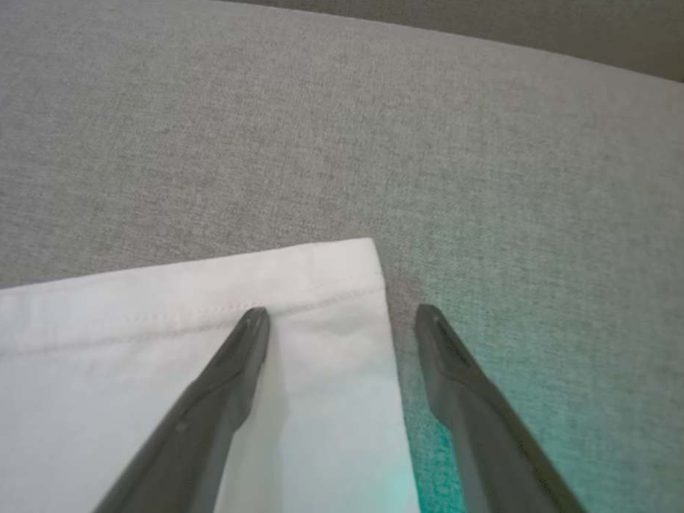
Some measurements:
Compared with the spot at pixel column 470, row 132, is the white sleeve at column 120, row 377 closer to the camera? Yes
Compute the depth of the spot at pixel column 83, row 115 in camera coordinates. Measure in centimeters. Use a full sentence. Measured from the camera, the spot at pixel column 83, row 115 is 12.3 cm away.
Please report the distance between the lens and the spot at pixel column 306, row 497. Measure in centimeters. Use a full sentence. The depth of the spot at pixel column 306, row 497 is 8.2 cm.
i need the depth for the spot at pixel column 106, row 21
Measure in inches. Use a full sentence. Along the camera's viewing axis, the spot at pixel column 106, row 21 is 5.7 in out.
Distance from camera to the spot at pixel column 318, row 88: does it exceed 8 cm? Yes
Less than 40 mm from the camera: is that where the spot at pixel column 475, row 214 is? No
